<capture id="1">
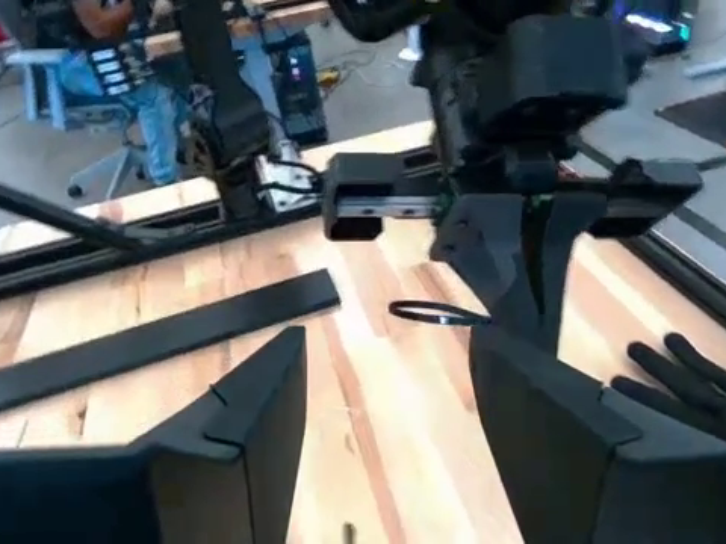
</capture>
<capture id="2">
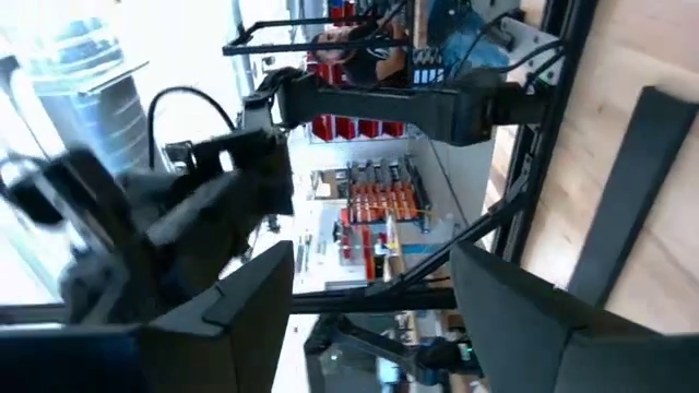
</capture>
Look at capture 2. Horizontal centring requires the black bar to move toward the left.
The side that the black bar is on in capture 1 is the left.
